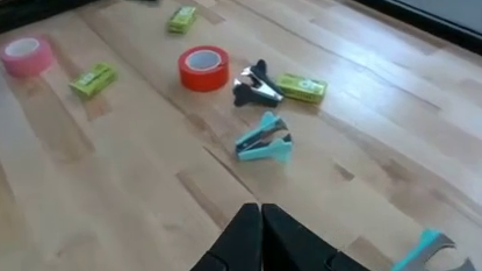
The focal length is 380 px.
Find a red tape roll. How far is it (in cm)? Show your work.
Position in the image: (203, 61)
Endpoints: (179, 68), (228, 68)
Size in pixels = 228 - 179 = 49 px
Actual size ~ 5.7 cm
Depth = focal length * actual size / size in pixels = 380 * 5.7 / 49 = 44.2 cm
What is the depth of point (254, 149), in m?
0.371
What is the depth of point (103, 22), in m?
0.578
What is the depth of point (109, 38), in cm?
54.5
